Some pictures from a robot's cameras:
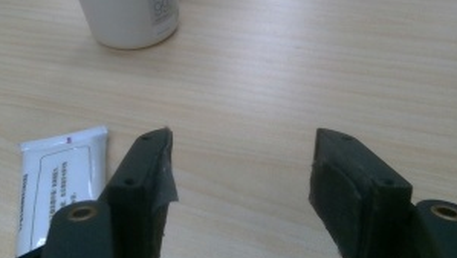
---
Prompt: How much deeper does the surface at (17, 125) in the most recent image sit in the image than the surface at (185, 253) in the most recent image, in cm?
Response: about 5.1 centimetres

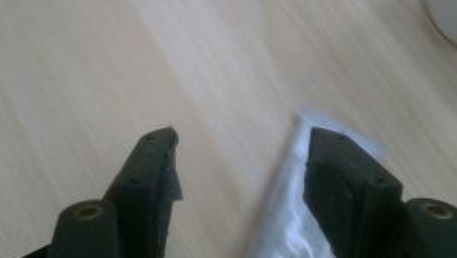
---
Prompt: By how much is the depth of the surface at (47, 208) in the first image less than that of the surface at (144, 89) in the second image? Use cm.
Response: 3.1 centimetres

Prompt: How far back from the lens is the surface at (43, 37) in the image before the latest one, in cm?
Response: about 25.9 centimetres

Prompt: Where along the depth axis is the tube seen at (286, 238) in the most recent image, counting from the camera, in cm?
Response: about 16.4 centimetres

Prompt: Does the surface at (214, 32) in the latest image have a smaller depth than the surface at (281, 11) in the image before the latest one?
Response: yes

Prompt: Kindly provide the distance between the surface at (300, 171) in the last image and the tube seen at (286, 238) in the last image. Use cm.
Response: about 3.4 centimetres

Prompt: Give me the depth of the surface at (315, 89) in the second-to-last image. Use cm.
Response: about 21.0 centimetres

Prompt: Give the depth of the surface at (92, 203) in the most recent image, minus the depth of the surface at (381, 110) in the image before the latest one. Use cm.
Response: -12.9 centimetres

